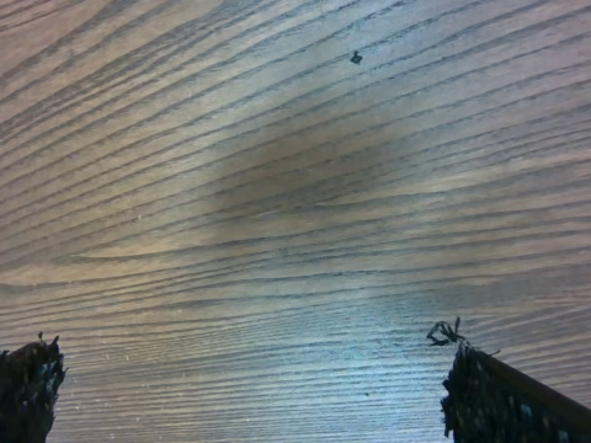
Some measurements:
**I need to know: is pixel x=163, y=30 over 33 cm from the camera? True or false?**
false

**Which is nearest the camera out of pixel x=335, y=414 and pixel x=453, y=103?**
pixel x=453, y=103

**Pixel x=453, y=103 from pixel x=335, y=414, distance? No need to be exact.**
around 17 cm

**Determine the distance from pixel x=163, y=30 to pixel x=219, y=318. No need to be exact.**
around 15 cm

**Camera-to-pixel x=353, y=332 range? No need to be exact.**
around 21 cm

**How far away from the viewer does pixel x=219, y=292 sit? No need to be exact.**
around 21 cm

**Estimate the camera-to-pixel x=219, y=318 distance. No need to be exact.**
around 22 cm

